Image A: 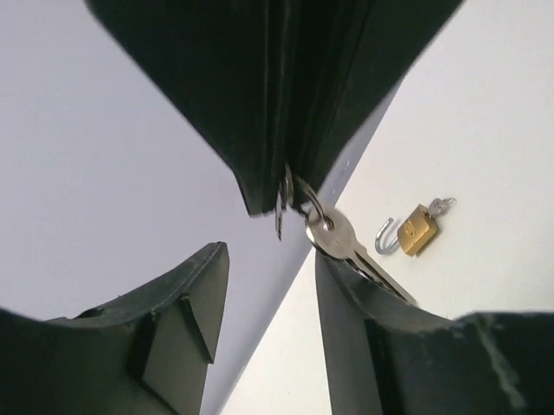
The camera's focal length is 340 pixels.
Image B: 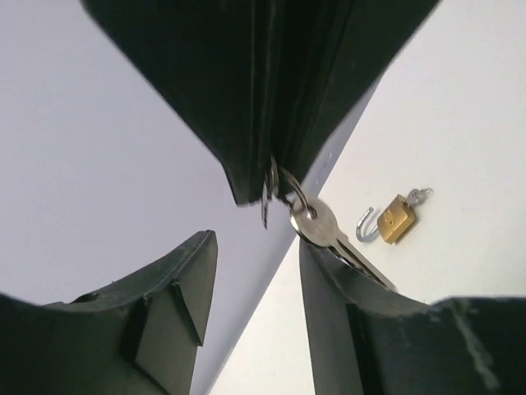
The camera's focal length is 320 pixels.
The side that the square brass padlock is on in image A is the right.
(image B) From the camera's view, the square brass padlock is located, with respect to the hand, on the right.
